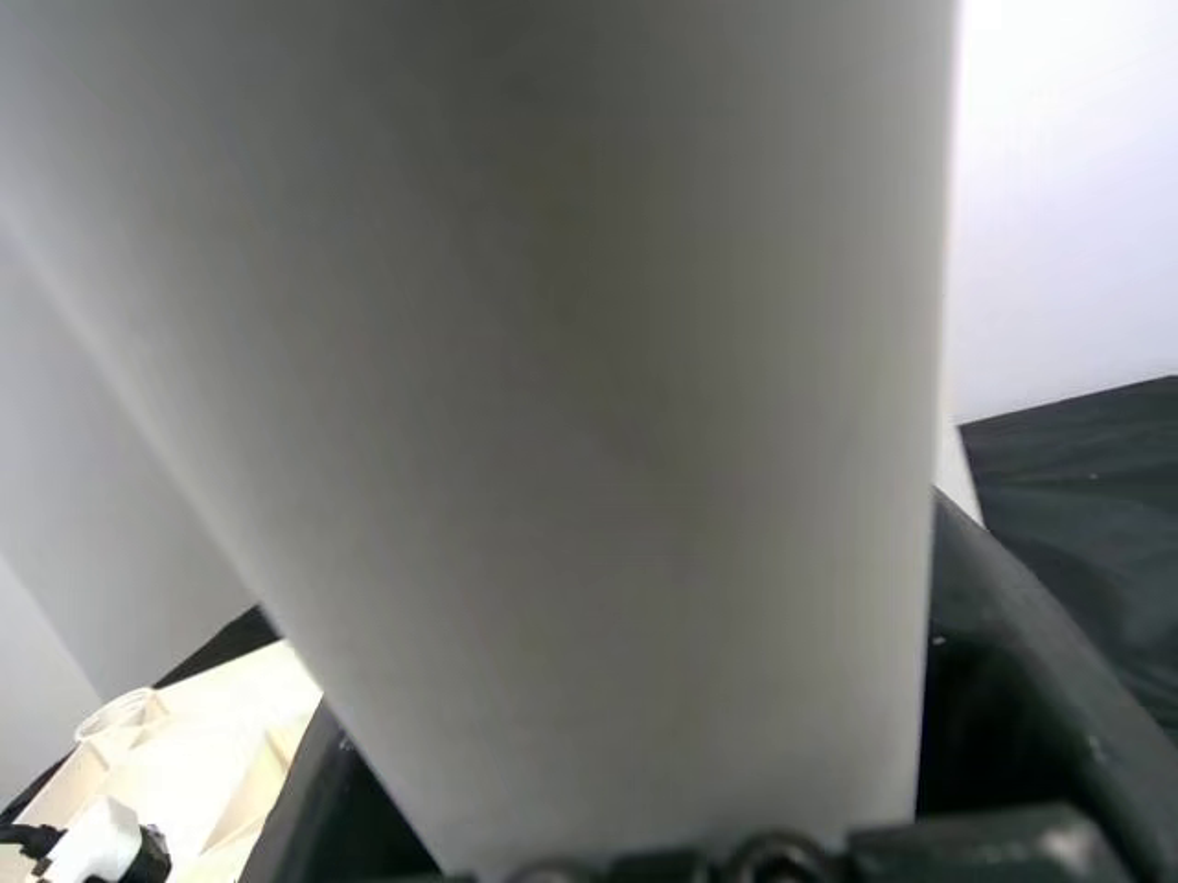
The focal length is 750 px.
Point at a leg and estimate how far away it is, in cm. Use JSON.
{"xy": [554, 407], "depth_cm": 4.8}
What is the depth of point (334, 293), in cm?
4.6
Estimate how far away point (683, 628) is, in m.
0.057
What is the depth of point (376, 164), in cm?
4.3
